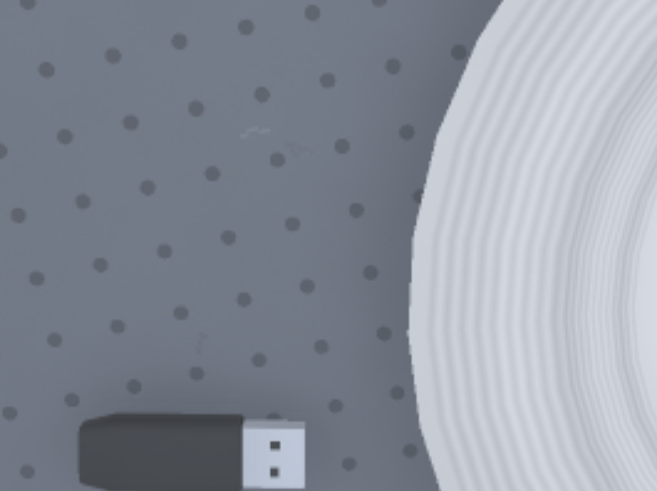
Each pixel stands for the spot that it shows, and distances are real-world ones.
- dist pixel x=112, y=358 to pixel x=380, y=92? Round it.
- about 7 centimeters
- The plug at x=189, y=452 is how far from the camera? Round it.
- about 20 centimeters
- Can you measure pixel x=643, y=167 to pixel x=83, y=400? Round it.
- about 11 centimeters
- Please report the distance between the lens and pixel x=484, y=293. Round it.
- about 19 centimeters
